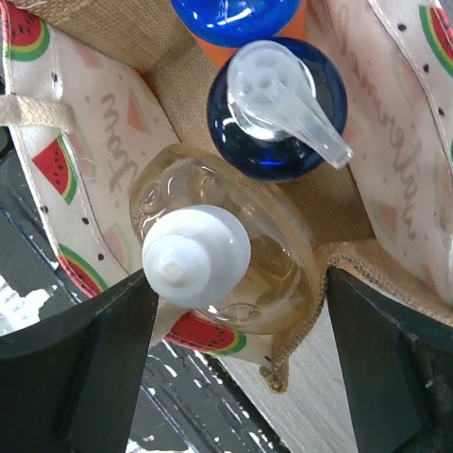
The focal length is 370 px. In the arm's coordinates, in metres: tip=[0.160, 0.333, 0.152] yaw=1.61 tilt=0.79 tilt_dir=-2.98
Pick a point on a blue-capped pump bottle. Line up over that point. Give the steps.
Blue-capped pump bottle: pixel (269, 87)
Where the gripper would land: (241, 274)
Gap right in the image ≈ 0.014 m
Gap up in the image ≈ 0.061 m
Image right, in the arm's axes = (cos(yaw), sin(yaw)) = (cos(1.61), sin(1.61)) = (-0.039, 0.999)
Image up, in the arm's axes = (-sin(yaw), cos(yaw)) = (-0.999, -0.039)
Move = gap right × image right + gap up × image up = 0.014 × (-0.039, 0.999) + 0.061 × (-0.999, -0.039) = (-0.061, 0.012) m
Target = tip + move = (0.160, 0.333) + (-0.061, 0.012) = (0.099, 0.345) m
Length of the move = √((-0.061)² + 0.012²) = 0.062 m
Already lined up (within 0.02 m)? 0.062 ≥ 0.02, so no
